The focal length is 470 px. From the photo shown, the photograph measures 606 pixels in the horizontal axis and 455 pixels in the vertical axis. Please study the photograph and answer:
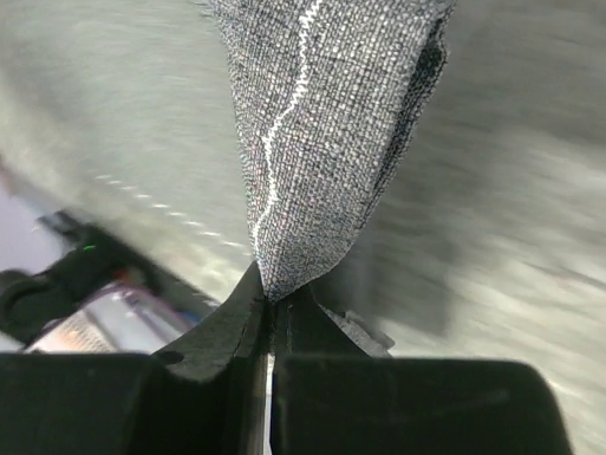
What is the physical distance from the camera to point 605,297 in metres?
0.178

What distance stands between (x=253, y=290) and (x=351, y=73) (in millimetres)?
59

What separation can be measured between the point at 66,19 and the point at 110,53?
0.046 m

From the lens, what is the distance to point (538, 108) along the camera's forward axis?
0.151 m

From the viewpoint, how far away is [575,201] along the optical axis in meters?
0.162

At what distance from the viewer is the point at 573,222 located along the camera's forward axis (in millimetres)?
168

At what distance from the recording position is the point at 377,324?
0.291 m

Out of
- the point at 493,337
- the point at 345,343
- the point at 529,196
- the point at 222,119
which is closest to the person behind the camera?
the point at 345,343

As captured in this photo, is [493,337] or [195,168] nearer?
[493,337]

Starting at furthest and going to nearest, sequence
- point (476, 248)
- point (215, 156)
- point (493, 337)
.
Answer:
point (215, 156)
point (493, 337)
point (476, 248)

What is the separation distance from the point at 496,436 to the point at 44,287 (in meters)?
0.570

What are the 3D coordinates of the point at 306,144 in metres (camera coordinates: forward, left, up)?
(0.087, -0.001, 0.016)

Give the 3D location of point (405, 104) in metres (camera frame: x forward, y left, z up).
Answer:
(0.078, -0.017, 0.021)

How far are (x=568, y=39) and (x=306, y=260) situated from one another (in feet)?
0.338

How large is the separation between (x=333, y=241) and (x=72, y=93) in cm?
35.4

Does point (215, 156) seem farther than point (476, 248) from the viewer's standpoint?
Yes

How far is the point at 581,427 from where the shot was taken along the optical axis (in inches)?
9.07

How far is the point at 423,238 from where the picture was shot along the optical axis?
0.220m

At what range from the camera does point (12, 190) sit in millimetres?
744

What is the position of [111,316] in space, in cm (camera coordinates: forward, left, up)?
(77.6, 32.2, -14.9)

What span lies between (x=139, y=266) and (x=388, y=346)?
1.119 feet

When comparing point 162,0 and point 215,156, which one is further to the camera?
point 215,156

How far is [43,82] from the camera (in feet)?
1.298
